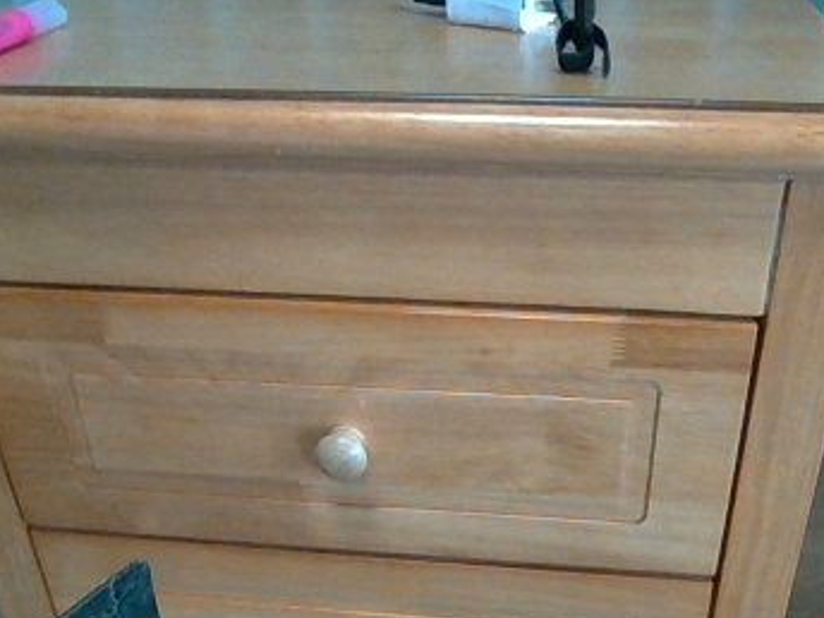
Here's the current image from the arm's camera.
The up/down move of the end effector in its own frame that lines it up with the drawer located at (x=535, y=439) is 18.3 cm down.
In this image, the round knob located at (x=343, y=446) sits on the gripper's left.
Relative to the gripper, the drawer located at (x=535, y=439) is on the right.
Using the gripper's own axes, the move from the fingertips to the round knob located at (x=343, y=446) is 6.1 cm left, 18.5 cm down and 29.6 cm forward.
